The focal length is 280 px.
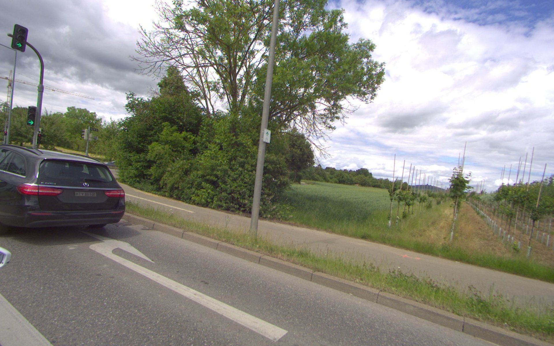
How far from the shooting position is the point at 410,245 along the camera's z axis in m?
10.5

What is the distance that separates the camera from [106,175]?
18.7 ft

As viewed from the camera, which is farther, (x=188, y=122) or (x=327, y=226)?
(x=188, y=122)

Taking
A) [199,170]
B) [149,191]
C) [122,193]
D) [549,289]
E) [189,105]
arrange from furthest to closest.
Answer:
[189,105] → [149,191] → [199,170] → [549,289] → [122,193]

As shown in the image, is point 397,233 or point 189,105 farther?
point 189,105

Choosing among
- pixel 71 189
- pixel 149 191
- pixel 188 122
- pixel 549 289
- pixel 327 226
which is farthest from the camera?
pixel 188 122

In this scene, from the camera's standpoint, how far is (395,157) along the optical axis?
1409 cm

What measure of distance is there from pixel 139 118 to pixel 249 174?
826 centimetres

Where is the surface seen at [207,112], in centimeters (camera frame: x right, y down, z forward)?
(-431, -402, 1733)

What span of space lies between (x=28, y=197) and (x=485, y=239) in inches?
846

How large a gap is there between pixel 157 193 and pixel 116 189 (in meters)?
10.0

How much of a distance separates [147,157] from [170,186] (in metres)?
3.68

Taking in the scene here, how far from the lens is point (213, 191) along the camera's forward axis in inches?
546

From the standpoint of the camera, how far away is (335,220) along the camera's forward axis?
50.8 feet

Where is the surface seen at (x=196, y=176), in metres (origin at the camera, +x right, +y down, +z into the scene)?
(-4.04, -0.21, 14.07)

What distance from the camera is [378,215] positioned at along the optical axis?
15797 millimetres

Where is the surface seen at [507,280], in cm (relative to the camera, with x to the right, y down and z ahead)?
(645, 269, 801)

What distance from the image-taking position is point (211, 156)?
13.6m

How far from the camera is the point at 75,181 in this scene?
182 inches

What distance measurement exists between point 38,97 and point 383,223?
1720 cm

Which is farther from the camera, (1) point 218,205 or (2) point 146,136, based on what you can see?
(2) point 146,136

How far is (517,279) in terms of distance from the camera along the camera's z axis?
27.3 ft

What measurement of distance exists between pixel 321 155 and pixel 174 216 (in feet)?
45.7
